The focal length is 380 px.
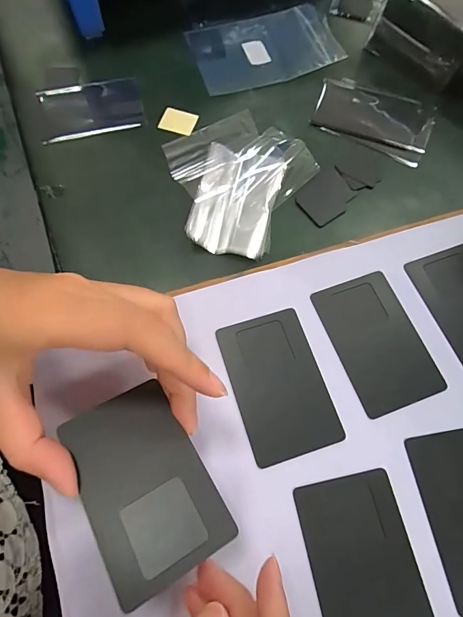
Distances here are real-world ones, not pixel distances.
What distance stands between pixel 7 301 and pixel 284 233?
0.196 meters

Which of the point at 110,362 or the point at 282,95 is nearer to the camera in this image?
the point at 110,362

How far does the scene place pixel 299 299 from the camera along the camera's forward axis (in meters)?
0.251

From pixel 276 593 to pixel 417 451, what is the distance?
0.375 feet

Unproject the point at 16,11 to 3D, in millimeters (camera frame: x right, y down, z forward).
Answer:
(-218, -301, 390)

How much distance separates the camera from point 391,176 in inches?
12.30

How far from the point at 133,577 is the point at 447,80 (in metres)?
0.425

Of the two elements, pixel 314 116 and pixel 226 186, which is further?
pixel 314 116

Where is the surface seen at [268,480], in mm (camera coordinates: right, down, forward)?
(20, 95, 212)

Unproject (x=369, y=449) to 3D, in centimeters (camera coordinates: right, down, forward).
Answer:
(7.8, 8.0, 21.8)

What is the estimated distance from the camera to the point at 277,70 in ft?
1.168

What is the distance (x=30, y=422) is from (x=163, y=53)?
34.6 cm

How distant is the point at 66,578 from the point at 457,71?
46.5 cm

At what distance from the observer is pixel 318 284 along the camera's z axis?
10.05 inches

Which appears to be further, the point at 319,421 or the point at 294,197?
the point at 294,197

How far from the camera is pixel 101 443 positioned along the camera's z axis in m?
0.183

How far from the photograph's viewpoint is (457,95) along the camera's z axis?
0.341 m

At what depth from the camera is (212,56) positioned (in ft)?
1.184

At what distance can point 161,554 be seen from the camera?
0.161 metres

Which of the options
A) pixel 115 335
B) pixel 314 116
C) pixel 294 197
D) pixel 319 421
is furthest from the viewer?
pixel 314 116

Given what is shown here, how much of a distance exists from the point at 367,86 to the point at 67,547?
0.420 m

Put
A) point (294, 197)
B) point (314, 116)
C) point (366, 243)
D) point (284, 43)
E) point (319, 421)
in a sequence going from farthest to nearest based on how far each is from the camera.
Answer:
point (284, 43) → point (314, 116) → point (294, 197) → point (366, 243) → point (319, 421)

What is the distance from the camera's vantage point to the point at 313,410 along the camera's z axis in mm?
228
